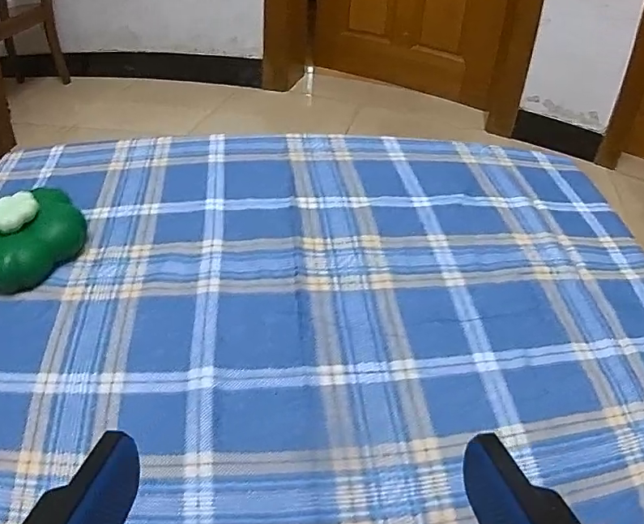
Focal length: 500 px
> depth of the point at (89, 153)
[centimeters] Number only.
40.8
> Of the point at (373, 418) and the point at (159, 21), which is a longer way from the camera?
point at (159, 21)
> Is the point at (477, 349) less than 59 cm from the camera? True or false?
True
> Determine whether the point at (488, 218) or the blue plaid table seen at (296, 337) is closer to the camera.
blue plaid table seen at (296, 337)
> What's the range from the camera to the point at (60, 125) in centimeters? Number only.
168.5
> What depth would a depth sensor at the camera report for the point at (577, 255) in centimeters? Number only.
33.9
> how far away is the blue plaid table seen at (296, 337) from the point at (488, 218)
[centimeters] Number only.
18.6
